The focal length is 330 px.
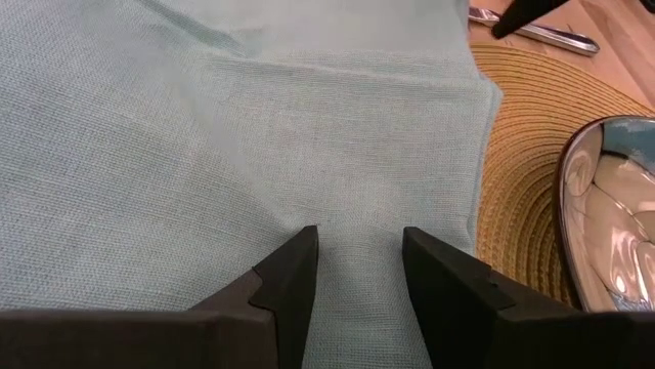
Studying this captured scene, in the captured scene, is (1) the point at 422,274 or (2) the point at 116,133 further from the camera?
(2) the point at 116,133

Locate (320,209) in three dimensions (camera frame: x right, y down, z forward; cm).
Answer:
(-0.3, 0.8, 11.9)

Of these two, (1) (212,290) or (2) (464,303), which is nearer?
(2) (464,303)

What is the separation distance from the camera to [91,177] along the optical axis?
105mm

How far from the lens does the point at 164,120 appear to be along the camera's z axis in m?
0.118

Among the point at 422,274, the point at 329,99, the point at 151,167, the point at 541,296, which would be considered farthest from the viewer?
the point at 329,99

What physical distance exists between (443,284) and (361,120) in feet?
0.263

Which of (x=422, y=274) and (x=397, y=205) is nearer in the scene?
(x=422, y=274)

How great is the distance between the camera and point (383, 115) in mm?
140

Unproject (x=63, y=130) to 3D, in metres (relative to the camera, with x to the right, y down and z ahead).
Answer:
(-0.086, -0.019, 0.106)

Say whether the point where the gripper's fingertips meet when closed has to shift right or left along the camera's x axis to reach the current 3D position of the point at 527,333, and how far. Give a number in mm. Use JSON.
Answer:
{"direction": "right", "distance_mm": 20}

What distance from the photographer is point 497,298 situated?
6.1cm

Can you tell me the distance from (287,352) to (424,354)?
0.185 ft

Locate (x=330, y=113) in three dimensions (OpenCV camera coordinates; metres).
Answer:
(0.000, -0.031, 0.136)

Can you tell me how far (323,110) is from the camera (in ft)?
0.448

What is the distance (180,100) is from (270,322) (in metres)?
0.101

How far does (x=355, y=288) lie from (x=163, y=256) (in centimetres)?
6.1

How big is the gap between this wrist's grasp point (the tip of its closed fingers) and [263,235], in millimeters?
33

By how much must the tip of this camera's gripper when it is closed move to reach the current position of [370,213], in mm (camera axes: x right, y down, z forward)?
(5, -10, 10)

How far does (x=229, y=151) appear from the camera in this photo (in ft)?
0.396

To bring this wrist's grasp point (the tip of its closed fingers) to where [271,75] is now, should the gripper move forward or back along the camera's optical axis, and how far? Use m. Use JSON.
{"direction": "forward", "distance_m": 0.030}

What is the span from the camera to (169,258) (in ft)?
0.336

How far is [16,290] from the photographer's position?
87 mm

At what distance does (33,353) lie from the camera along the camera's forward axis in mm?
35

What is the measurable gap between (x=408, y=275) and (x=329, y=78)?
8.9cm

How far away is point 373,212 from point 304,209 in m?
0.025

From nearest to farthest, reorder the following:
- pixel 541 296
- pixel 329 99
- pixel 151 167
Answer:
pixel 541 296
pixel 151 167
pixel 329 99
